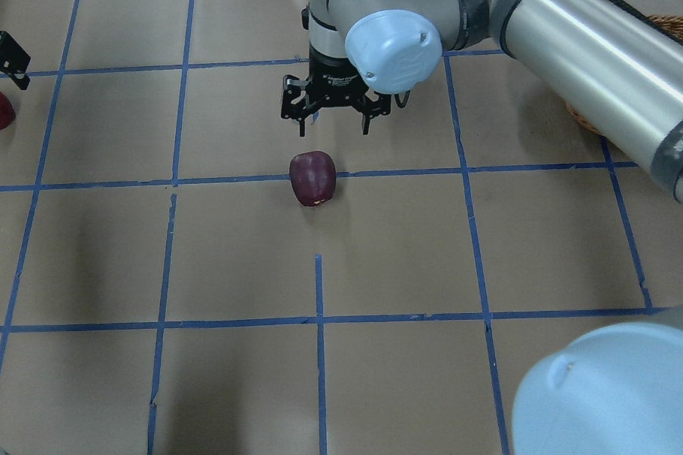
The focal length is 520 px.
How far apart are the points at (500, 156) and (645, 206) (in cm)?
23.3
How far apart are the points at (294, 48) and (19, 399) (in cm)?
73.3
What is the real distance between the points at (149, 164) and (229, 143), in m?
0.143
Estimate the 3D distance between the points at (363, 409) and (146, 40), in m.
0.777
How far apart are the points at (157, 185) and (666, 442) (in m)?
0.814
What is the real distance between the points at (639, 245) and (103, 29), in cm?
102.6
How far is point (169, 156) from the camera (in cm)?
91.7
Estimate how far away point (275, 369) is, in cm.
76.1
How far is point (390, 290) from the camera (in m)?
0.799
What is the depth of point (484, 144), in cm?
89.5
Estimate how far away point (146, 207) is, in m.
0.876
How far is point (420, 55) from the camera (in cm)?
45.3
